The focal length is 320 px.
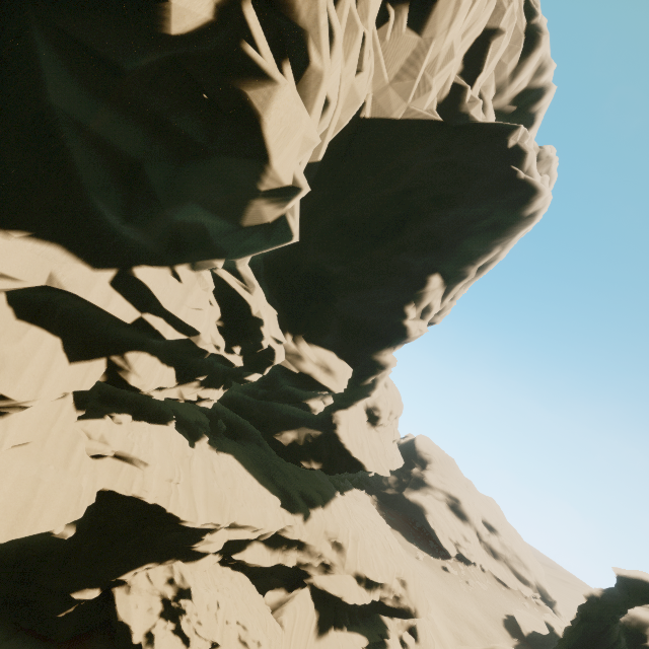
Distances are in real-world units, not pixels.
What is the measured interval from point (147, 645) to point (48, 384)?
12617 millimetres

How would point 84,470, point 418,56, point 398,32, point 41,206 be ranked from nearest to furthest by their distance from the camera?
point 41,206 → point 84,470 → point 398,32 → point 418,56

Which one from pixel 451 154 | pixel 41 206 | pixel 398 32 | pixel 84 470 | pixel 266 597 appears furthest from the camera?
pixel 266 597

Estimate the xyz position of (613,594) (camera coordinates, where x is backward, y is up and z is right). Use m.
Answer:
(-27.75, -23.11, 24.67)

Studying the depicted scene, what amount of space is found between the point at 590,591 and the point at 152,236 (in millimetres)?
43261

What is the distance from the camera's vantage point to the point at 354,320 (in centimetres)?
2605

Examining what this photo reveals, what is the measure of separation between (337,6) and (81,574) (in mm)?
22605

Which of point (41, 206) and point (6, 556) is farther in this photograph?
point (6, 556)

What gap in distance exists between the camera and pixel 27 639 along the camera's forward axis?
13.9 metres

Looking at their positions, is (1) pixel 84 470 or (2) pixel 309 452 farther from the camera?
(2) pixel 309 452

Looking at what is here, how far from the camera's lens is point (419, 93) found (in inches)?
643

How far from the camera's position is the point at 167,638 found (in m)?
13.6

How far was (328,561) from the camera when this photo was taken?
86.8 feet

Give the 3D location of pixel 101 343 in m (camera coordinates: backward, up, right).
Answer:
(-10.53, -0.61, -7.22)

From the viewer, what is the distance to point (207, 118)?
5387 millimetres

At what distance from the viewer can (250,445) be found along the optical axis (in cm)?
3234

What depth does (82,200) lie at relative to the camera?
280 inches

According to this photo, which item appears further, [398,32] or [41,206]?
[398,32]

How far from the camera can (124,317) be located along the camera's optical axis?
367 inches

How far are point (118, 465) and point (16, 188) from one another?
10391mm

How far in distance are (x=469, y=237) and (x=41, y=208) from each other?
79.8ft

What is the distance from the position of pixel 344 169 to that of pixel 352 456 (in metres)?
22.5

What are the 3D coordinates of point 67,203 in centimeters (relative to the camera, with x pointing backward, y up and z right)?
(-695, 259, -550)
